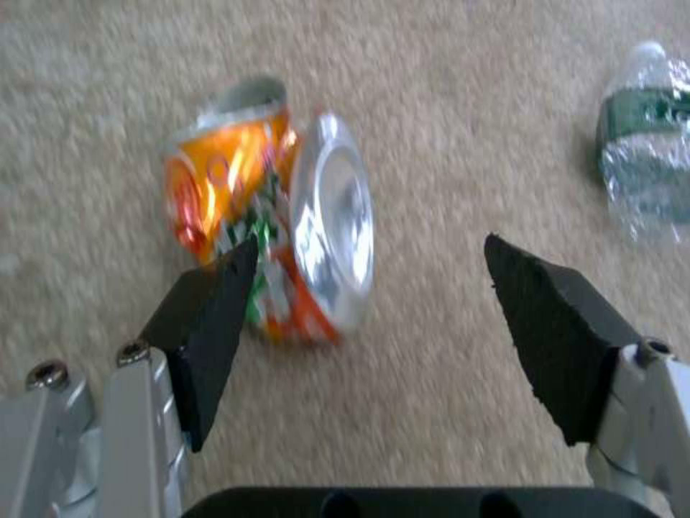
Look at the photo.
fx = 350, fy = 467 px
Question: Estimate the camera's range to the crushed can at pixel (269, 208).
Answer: about 13.7 cm

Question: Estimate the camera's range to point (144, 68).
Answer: about 16.4 cm

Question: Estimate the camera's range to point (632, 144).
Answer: about 23.4 cm

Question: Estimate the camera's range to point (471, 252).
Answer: about 18.5 cm

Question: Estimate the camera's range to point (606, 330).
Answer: about 8.6 cm

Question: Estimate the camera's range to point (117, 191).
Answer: about 13.6 cm

